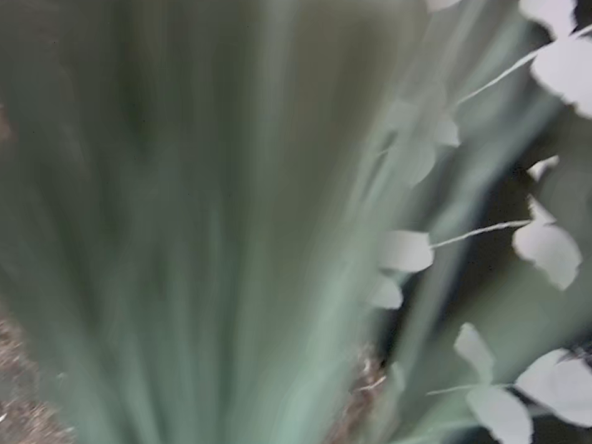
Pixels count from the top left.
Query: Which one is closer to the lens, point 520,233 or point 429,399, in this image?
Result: point 520,233
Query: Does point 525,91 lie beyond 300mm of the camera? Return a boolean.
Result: true
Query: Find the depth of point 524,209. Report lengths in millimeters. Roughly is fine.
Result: 698mm
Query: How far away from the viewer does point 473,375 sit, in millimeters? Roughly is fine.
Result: 772mm
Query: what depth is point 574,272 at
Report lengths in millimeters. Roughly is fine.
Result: 681mm
